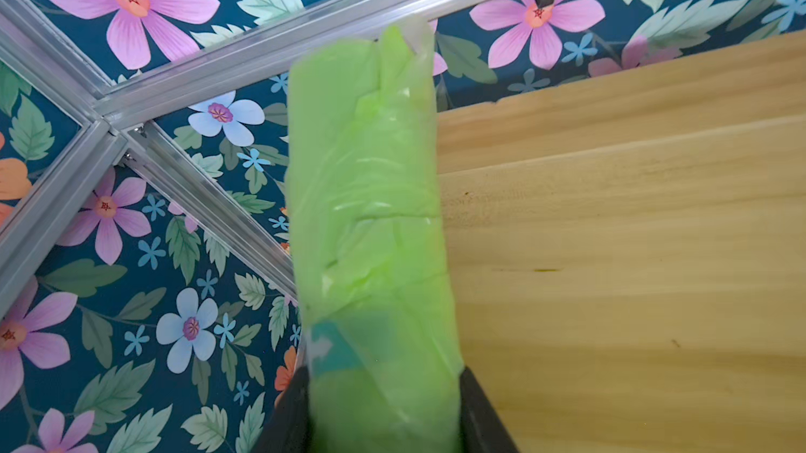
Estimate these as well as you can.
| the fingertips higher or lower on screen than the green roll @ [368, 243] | Lower. |
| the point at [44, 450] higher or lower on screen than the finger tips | Lower. |
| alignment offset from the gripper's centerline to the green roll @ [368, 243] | Left: 0.005m; up: 0.038m. |
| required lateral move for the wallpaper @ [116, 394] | Left. |
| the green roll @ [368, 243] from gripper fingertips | 0.039m. |
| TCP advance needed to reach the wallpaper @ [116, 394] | 0.166m. |
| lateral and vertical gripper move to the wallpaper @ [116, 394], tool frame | Left: 0.268m; down: 0.250m. |
